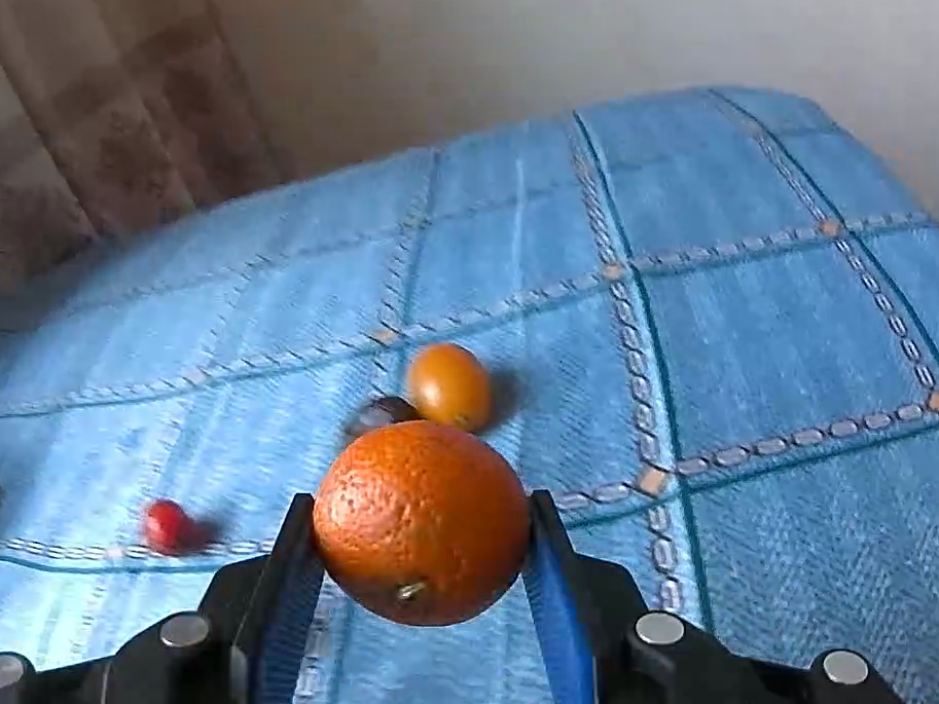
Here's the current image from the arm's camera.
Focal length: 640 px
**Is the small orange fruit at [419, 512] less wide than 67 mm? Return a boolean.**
True

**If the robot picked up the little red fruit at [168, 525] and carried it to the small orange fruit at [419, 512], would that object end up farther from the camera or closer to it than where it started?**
closer

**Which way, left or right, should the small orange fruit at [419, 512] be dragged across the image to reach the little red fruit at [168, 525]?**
left

